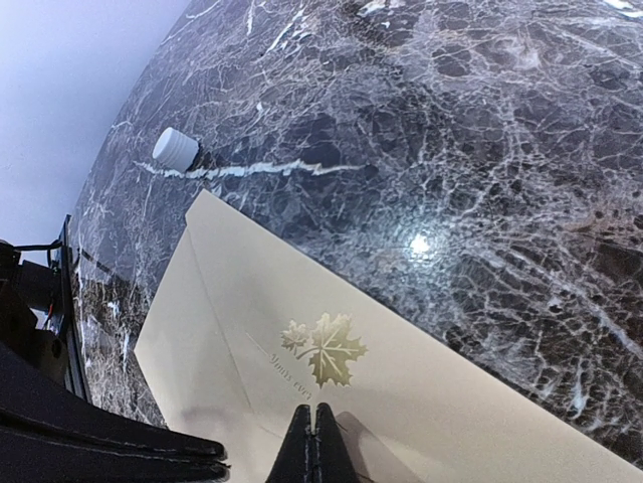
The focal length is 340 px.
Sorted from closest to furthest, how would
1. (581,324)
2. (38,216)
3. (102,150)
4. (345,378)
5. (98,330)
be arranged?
(581,324)
(345,378)
(98,330)
(102,150)
(38,216)

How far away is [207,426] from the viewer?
0.418 ft

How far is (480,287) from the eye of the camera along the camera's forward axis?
3.22 inches

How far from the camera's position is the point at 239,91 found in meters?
0.20

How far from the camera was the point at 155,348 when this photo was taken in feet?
0.57

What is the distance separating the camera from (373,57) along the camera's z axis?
13.4cm

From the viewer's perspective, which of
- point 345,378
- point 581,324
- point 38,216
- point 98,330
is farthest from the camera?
point 38,216

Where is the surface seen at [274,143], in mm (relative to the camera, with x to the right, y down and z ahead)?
(-18, -47, 158)

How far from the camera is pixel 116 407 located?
0.19m

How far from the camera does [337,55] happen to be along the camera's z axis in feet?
0.49

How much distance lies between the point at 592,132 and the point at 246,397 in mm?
144

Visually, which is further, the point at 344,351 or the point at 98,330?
the point at 98,330

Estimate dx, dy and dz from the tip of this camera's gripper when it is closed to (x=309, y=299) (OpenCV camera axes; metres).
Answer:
(-0.001, -0.033, 0.022)

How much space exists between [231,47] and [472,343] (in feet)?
0.88

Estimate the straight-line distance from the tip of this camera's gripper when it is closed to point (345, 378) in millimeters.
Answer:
15

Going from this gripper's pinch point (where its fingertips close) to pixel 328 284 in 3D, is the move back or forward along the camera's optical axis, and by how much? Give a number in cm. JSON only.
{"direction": "forward", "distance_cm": 1.9}

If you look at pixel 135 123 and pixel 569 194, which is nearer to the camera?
pixel 569 194

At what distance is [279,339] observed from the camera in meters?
0.12

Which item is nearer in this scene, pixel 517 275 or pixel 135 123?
pixel 517 275

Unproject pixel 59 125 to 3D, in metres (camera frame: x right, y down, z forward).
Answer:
(-0.437, -0.202, 0.462)

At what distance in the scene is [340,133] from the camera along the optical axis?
0.13 meters

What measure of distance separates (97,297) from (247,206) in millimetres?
211

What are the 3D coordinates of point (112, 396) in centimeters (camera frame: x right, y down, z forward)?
(-14.2, 11.0, 20.0)

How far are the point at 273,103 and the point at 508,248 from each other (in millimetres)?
138

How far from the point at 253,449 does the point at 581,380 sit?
0.11m

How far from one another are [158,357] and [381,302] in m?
0.13

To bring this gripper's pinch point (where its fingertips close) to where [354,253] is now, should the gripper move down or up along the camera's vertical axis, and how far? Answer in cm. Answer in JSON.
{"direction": "up", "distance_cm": 4.9}
